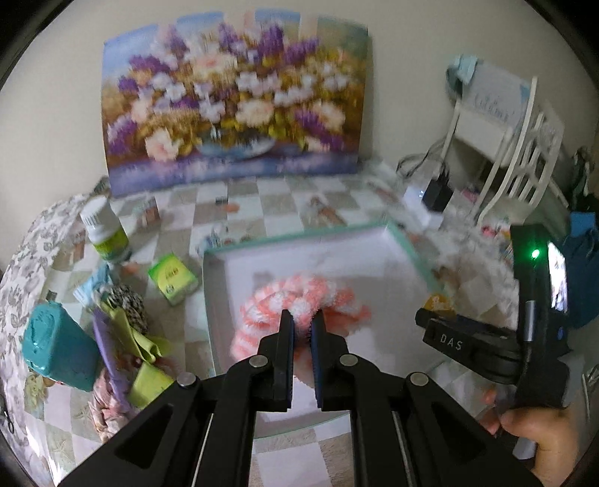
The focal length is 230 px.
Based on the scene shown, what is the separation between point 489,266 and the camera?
14.70 inches

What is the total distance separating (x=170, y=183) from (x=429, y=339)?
1.730ft

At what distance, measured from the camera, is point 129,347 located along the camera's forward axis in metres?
0.177

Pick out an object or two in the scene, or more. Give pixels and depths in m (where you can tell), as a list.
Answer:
- pink-and-white cloth (300, 300)
- tray (380, 268): 0.329 m

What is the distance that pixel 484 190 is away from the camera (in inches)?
18.75

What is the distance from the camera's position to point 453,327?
0.128 meters

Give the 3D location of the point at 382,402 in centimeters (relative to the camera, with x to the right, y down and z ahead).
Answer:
(2.5, 4.3, 5.4)

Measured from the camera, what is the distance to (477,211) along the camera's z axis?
1.700 feet

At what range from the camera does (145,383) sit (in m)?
0.153

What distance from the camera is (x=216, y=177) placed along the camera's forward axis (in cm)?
45.6

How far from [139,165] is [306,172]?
38.5 centimetres

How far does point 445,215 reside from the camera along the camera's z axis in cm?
47.7

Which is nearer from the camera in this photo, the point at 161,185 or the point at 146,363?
the point at 146,363

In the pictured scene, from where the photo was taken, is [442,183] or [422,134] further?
[422,134]

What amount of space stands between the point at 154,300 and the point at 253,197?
258 millimetres

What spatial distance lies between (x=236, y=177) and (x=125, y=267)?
0.297 m

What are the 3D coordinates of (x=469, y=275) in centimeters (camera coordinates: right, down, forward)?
(32.4, 3.5, 34.7)

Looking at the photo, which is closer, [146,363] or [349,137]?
[146,363]
